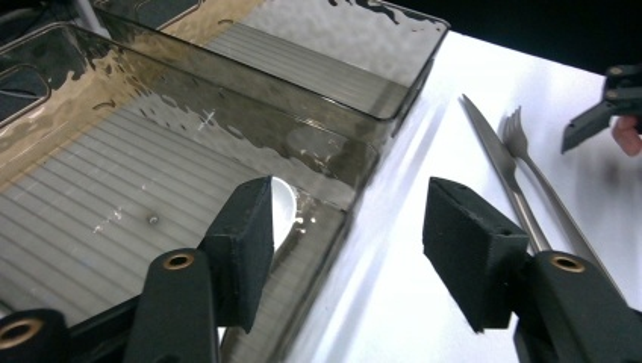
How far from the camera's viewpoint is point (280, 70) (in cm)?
35.2

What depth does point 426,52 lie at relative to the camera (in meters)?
0.313

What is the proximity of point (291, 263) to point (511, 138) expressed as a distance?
23.3 centimetres

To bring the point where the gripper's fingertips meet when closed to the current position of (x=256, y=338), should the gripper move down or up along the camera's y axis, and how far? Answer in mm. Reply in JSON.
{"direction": "down", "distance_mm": 87}

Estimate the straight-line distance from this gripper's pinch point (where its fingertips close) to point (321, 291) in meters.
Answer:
0.121

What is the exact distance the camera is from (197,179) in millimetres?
258

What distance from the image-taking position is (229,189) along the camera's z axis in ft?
0.834

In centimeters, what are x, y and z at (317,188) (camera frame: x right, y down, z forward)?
(-0.2, 0.6, 24.8)

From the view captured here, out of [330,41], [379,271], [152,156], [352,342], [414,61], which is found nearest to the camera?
[352,342]

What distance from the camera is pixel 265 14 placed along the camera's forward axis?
37.3 centimetres

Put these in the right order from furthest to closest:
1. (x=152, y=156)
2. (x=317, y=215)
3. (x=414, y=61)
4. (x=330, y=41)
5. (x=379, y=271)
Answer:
(x=330, y=41), (x=414, y=61), (x=152, y=156), (x=317, y=215), (x=379, y=271)

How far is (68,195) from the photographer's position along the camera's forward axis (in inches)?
9.45

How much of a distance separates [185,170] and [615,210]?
0.353 m

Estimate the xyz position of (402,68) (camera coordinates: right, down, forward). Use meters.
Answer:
(0.084, -0.115, 0.334)

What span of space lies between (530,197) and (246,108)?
0.781 feet

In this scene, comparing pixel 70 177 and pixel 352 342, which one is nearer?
pixel 352 342

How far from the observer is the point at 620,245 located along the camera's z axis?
0.818 feet

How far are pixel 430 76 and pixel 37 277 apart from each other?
1.248 ft

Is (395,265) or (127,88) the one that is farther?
(127,88)

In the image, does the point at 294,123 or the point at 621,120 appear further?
the point at 621,120

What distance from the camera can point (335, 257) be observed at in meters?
0.222

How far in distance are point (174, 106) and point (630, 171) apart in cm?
40.2

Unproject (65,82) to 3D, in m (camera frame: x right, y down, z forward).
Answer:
(-0.205, -0.080, 0.263)

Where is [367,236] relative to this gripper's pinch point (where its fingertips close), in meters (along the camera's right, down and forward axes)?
(0.024, 0.034, 0.127)

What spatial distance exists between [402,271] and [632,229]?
0.643 feet

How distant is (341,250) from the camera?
0.752ft

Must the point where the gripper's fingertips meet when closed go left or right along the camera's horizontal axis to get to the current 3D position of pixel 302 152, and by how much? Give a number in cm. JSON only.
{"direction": "left", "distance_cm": 2.3}
